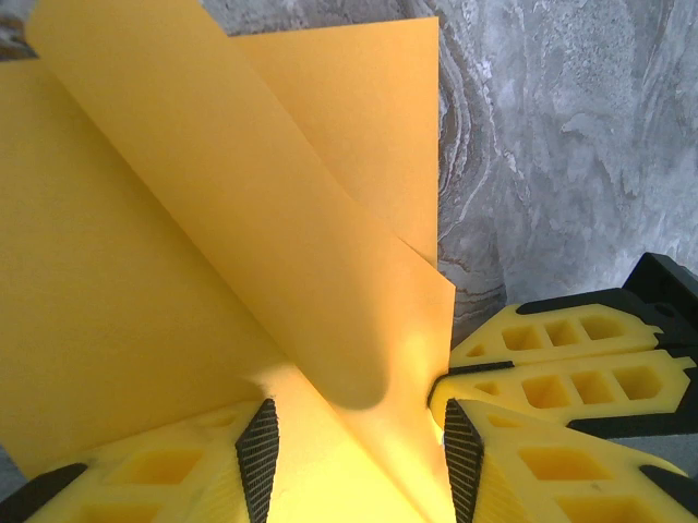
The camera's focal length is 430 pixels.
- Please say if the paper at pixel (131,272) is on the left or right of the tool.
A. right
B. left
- B
